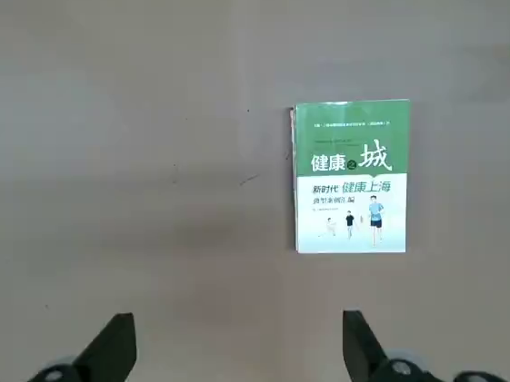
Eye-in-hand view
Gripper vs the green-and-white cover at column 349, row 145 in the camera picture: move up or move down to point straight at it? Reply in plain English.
As shown by the wrist cam, the gripper reaches the green-and-white cover in aim by moving up.
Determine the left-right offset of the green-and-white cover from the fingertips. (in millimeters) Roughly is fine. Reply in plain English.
The side-to-side move that centers the gripper on the green-and-white cover is 143 millimetres to the right.
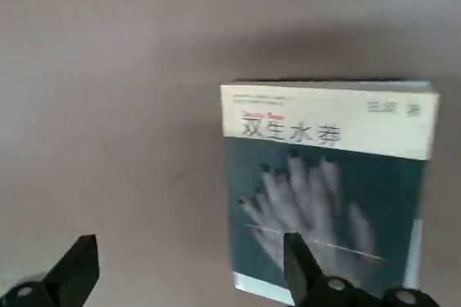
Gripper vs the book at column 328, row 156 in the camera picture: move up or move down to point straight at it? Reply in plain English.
As shown by the wrist cam, the gripper reaches the book in aim by moving up.
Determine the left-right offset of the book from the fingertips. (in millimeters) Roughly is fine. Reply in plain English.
The side-to-side move that centers the gripper on the book is 107 millimetres to the right.
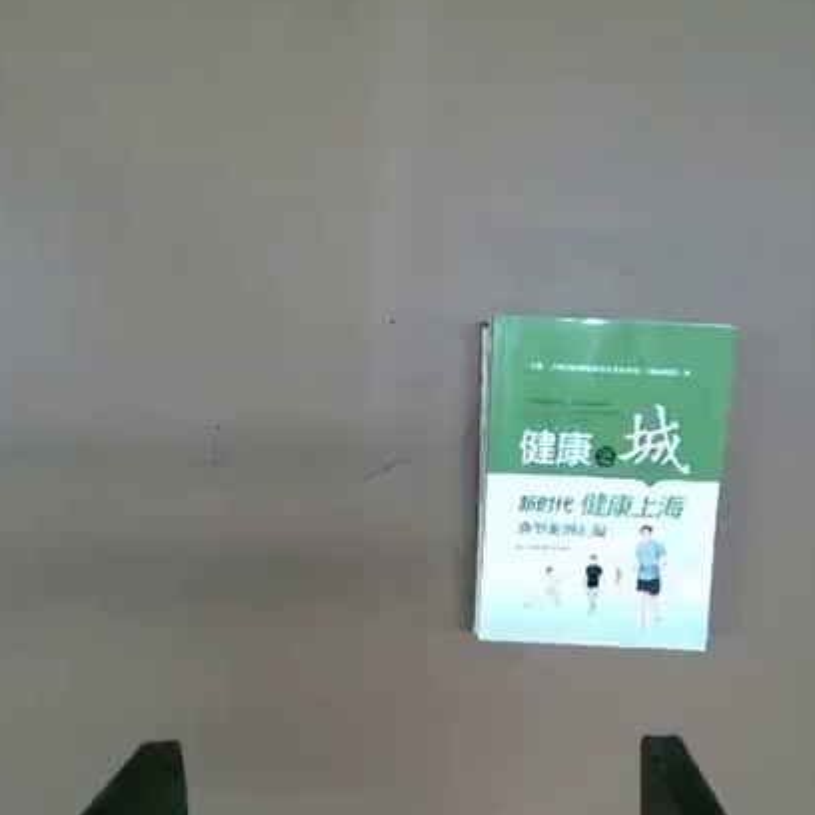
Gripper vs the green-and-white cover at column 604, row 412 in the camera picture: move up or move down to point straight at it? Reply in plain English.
As shown by the wrist cam, the gripper reaches the green-and-white cover in aim by moving up.
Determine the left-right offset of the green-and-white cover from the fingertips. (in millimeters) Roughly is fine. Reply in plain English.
The side-to-side move that centers the gripper on the green-and-white cover is 109 millimetres to the right.
